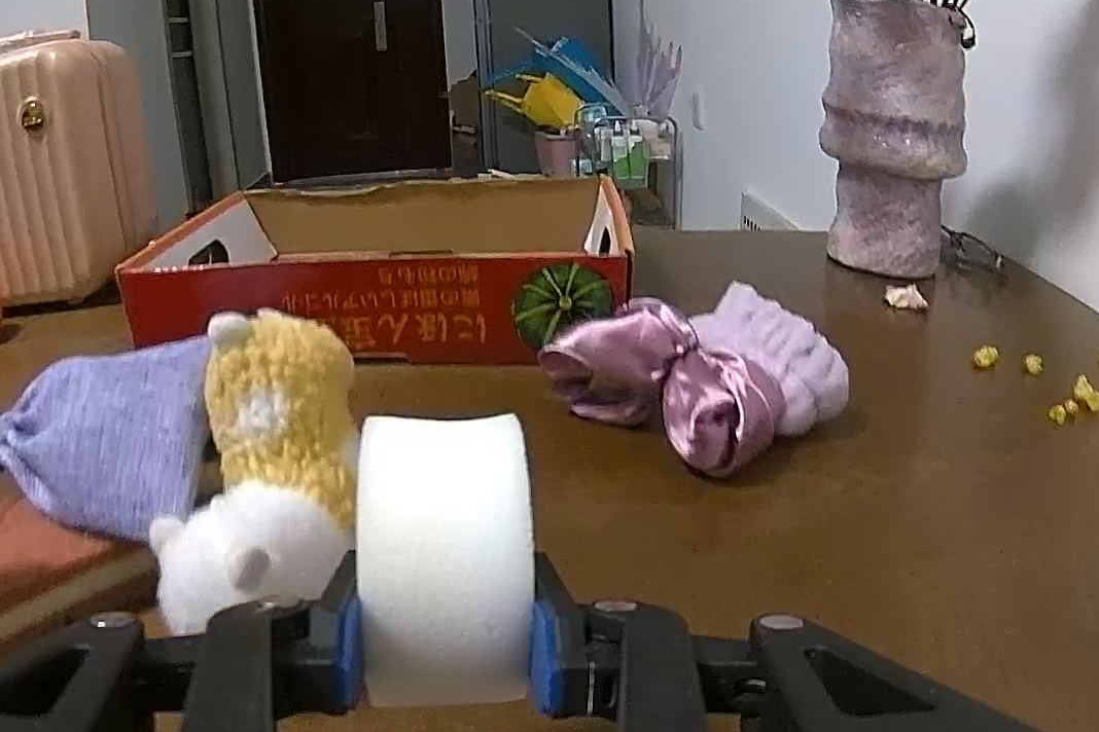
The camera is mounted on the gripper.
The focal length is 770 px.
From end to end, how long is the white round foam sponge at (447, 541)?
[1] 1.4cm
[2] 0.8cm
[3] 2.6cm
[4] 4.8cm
[4] 4.8cm

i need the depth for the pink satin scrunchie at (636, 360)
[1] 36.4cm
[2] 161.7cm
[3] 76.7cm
[1] 36.4cm

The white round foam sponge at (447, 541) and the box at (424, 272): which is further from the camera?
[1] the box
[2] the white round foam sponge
[1] the box

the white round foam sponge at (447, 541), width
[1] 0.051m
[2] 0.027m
[2] 0.027m

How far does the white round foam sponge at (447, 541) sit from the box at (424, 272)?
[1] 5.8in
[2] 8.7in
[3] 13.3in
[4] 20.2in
[3] 13.3in

